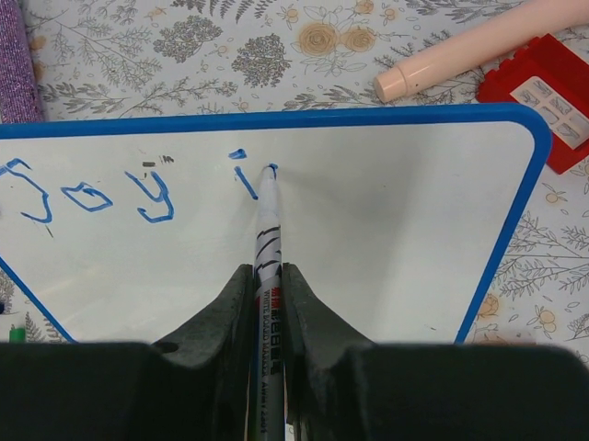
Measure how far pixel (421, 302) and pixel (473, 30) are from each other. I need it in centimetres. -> 25.3 cm.
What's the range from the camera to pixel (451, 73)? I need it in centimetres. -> 35.3 cm.
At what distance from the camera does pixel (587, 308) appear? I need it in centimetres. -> 31.5 cm.
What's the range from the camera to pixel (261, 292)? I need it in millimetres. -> 127 mm.
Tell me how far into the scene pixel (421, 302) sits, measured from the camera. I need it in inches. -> 9.5 in.
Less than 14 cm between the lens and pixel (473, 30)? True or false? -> False.
